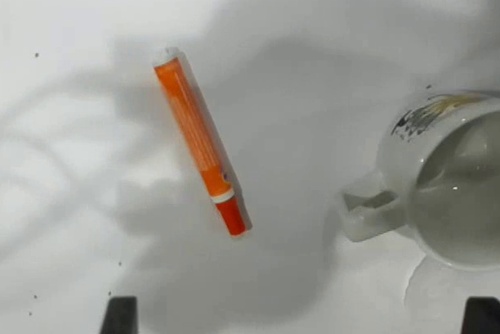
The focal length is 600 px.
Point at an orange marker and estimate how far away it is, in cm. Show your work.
Position in the image: (174, 83)
Endpoints: (162, 52), (238, 234)
Size in the image = sqrt((238 - 162)^2 + (234 - 52)^2) = 197 px
Real size ≈ 13.3 cm
Depth = focal length * real size / size in the image = 600 * 13.3 / 197 = 40.5 cm
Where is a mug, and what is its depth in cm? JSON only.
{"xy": [475, 181], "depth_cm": 37.4}
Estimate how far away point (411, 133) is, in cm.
35.7
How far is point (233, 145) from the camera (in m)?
0.41
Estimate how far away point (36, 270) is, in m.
0.45
